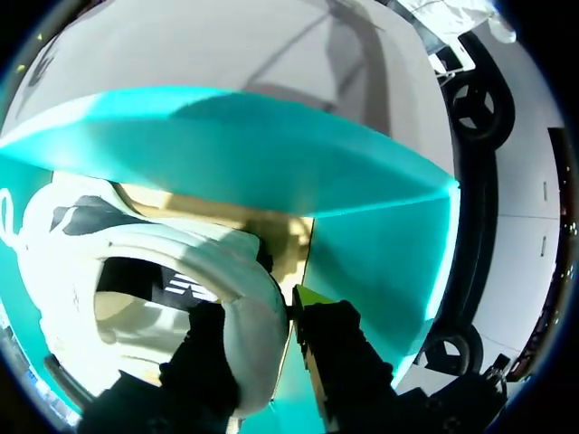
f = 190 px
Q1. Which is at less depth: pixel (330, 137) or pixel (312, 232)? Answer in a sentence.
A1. Pixel (330, 137) is nearer the lens.

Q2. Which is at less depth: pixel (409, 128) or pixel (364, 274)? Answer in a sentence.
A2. Pixel (364, 274) is nearer the lens.

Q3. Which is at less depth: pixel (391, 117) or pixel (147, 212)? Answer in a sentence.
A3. Pixel (147, 212) is nearer the lens.

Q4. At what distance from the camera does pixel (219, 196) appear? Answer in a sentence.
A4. The camera is 13.1 cm from pixel (219, 196).

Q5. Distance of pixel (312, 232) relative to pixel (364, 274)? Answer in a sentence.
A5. It comes to 8.8 cm.

